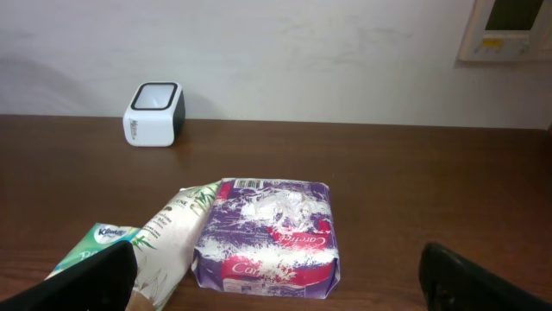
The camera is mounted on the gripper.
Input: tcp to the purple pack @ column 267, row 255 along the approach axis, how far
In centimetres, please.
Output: Roughly 11.0 cm ahead of the tips.
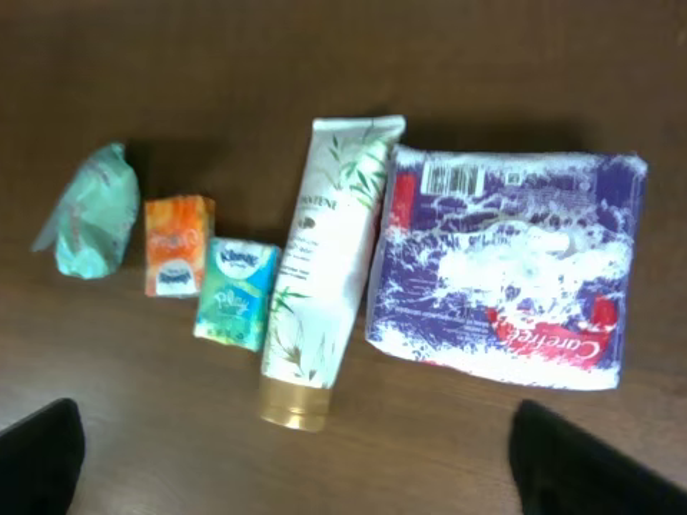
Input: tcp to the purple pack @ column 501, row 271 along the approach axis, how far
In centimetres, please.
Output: Roughly 14.5 cm ahead of the tips.
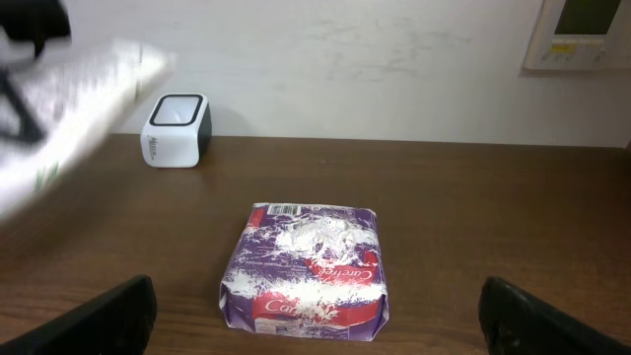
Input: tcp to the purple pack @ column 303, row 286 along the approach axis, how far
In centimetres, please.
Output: Roughly 11.3 cm ahead of the tips.
